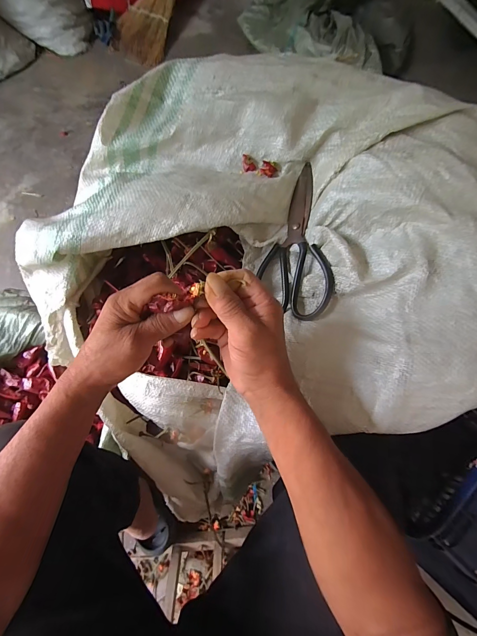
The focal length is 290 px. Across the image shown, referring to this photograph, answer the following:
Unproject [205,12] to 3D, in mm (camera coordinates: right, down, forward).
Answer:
(-150, -1373, 1315)

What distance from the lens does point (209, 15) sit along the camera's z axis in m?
1.307

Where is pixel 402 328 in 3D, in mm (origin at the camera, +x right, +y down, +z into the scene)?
(168, 11, 300)

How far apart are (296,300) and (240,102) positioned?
0.255 metres

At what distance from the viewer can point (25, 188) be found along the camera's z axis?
1.044 meters

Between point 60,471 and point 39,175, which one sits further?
point 39,175

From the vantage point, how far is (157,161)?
410 millimetres

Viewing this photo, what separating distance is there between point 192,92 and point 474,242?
386 millimetres

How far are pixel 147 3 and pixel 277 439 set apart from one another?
1.768m

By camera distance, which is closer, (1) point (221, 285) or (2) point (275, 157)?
(1) point (221, 285)

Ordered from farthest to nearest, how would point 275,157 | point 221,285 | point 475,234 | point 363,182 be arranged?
point 275,157, point 363,182, point 475,234, point 221,285

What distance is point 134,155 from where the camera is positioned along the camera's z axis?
0.401 metres

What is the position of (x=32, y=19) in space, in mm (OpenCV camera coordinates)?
(-803, -1164, 1140)

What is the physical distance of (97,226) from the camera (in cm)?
33.4

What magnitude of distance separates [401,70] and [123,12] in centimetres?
119.6

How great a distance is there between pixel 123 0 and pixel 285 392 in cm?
181.1

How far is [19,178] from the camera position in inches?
40.89

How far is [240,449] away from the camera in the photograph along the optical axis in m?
0.368

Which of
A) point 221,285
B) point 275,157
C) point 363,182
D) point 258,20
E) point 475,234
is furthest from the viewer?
point 258,20

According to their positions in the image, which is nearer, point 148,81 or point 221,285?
point 221,285

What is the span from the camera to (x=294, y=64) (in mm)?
373

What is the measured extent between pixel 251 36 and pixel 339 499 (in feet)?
5.408

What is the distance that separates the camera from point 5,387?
2.159ft
